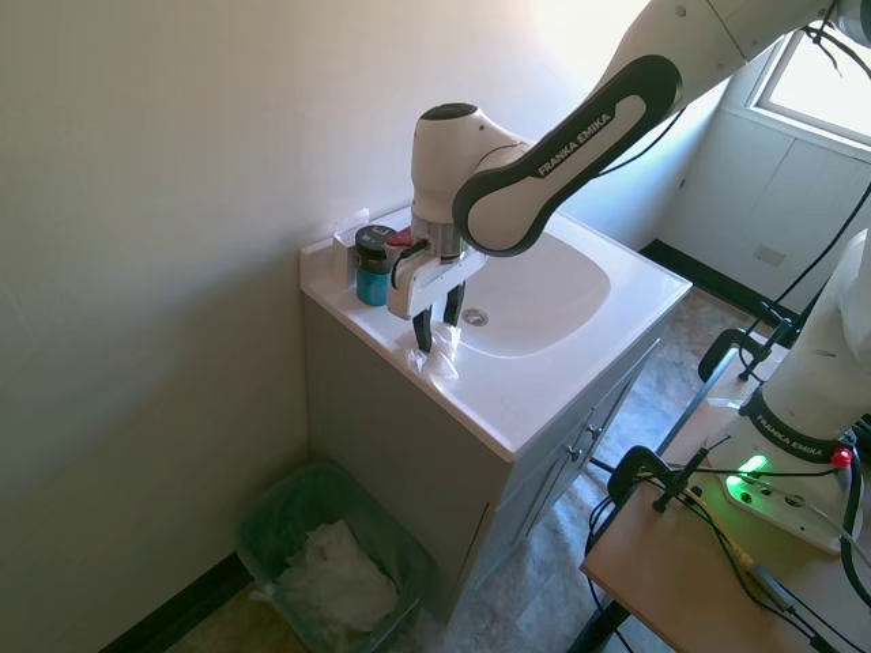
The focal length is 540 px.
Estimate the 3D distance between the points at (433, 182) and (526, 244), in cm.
14.7
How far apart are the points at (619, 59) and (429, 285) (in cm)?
34.5
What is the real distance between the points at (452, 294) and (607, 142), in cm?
36.3
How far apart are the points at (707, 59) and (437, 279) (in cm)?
39.1
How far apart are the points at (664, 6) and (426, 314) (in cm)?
44.8
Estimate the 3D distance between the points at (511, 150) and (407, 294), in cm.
21.5
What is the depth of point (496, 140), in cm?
63.0
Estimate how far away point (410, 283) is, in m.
0.688
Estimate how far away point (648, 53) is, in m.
0.488
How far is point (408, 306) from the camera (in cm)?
70.7
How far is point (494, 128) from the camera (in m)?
0.631
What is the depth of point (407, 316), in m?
0.715
